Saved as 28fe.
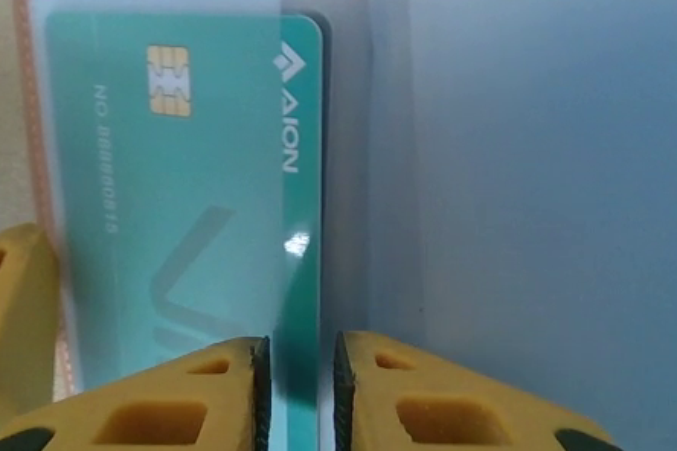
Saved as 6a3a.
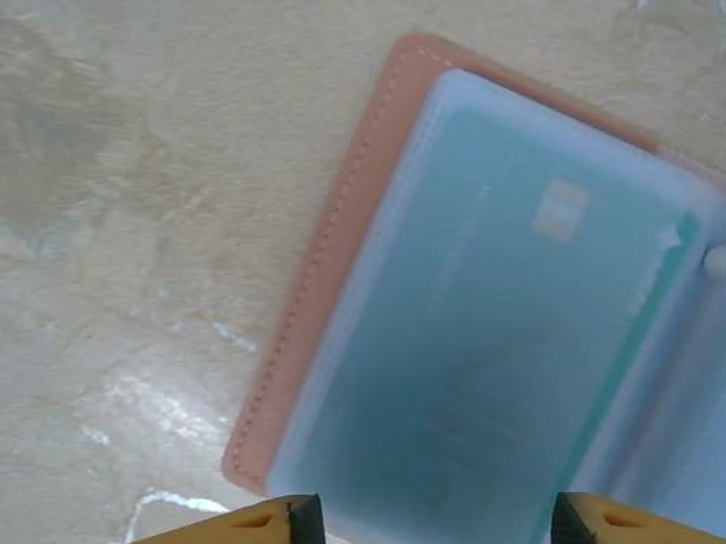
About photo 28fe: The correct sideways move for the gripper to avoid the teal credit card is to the right.
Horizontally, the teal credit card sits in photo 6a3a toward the right.
